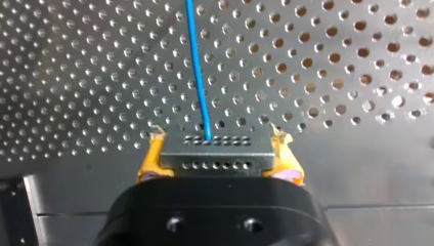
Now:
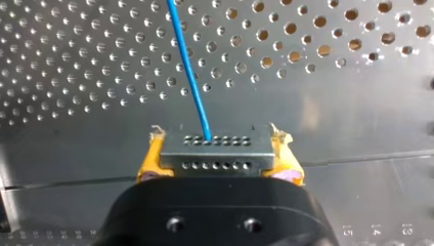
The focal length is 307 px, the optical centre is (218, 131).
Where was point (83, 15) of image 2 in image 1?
[120, 65]
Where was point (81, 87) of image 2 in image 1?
[115, 127]
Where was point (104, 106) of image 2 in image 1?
[136, 145]
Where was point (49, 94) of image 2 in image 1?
[84, 132]
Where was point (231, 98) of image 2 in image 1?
hidden
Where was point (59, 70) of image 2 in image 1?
[95, 111]
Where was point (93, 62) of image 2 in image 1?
[128, 106]
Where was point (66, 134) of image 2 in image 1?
[97, 168]
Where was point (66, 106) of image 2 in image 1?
[100, 143]
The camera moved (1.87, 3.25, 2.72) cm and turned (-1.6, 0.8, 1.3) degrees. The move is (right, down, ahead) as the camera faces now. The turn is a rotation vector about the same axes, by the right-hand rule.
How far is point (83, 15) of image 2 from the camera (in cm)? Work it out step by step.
Match in image 1: (120, 65)
Lens distortion: small
With the camera's turn undone = (120, 65) rotated by (1.6, -0.8, -1.3) degrees = (113, 58)
Disparity in y = 58 − 15 = 43 px
Pixels from centre = 58 − 131 = -73 px
Depth = (focal length × move down − pixels from centre × move ahead) ÷ disparity = (307 × 3.25 − (-73) × 2.72) ÷ 43 = (997.75 − (-198.56)) ÷ 43 = 1196.31 ÷ 43 = 27.8 cm
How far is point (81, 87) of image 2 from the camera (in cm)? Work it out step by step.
Match in image 1: (115, 127)
Lens distortion: small
With the camera's turn undone = (115, 127) rotated by (1.6, -0.8, -1.3) degrees = (110, 121)
Disparity in y = 121 − 87 = 34 px
Pixels from centre = 121 − 131 = -10 px
Depth = (focal length × move down − pixels from centre × move ahead) ÷ disparity = (307 × 3.25 − (-10) × 2.72) ÷ 34 = (997.75 − (-27.2)) ÷ 34 = 1024.95 ÷ 34 = 30.1 cm
